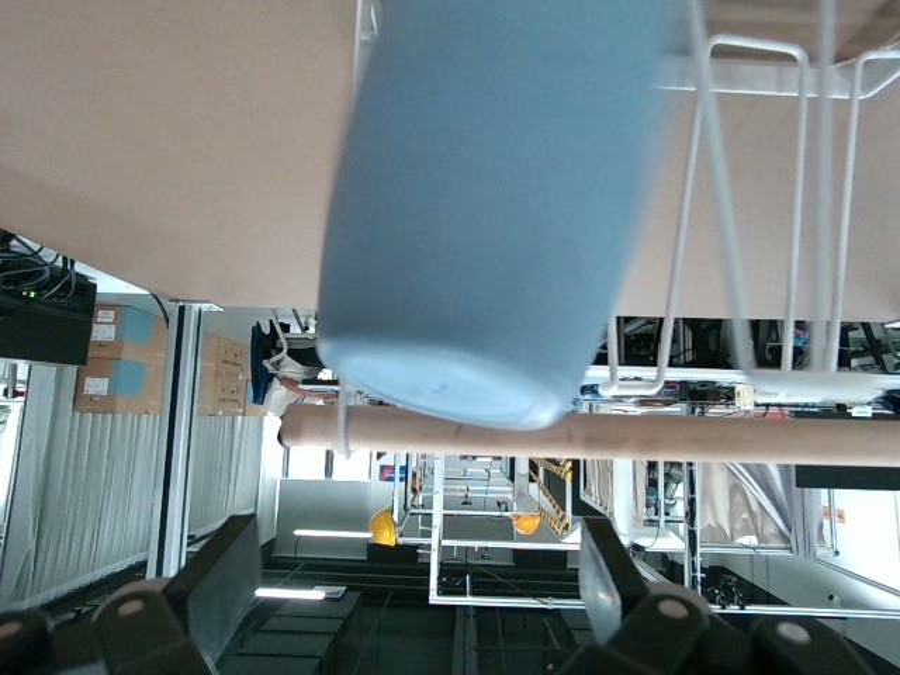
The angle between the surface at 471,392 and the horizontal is 19 deg.
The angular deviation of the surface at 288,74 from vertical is 90 deg.
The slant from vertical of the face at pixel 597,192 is 6 deg.
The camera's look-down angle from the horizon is 9 deg.
